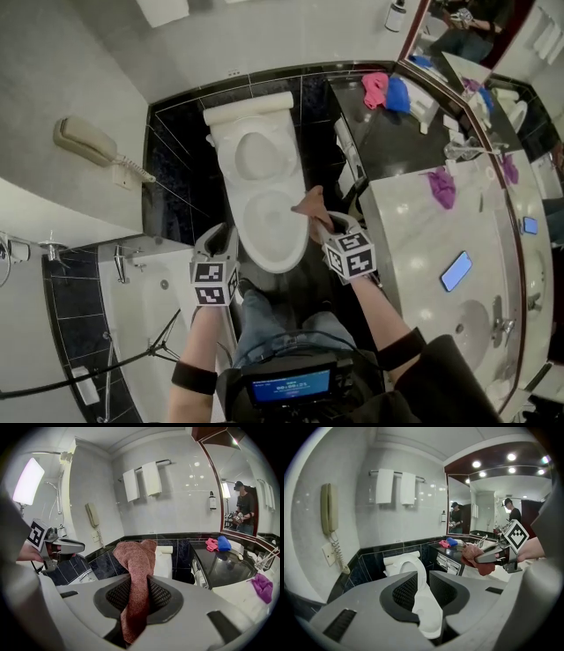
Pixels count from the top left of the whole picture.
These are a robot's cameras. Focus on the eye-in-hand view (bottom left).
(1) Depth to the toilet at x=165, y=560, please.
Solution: Close to 55.1 cm.
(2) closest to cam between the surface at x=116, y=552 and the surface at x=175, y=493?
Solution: The surface at x=116, y=552 is nearer the lens.
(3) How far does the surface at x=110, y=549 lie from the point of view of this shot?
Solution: Somewhere near 70.5 cm.
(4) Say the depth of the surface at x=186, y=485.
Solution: Close to 43.1 cm.
